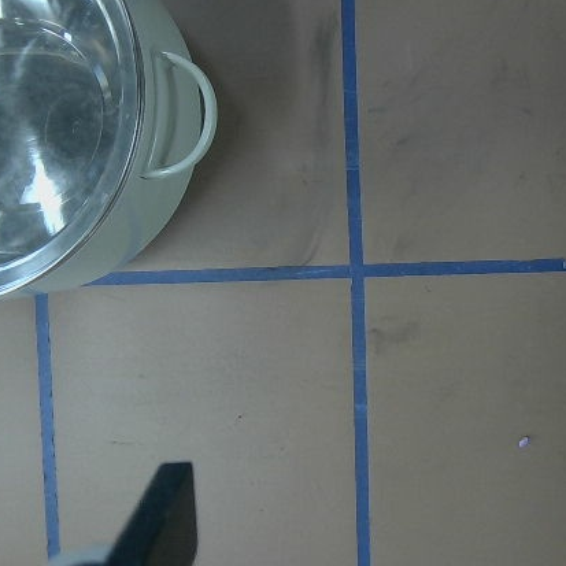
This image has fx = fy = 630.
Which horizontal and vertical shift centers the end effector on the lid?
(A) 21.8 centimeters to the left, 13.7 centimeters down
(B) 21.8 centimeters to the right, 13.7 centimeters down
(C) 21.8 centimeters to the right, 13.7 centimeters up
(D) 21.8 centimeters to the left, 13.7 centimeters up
D

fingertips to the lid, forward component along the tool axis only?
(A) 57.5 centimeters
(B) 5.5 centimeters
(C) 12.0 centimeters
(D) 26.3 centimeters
D

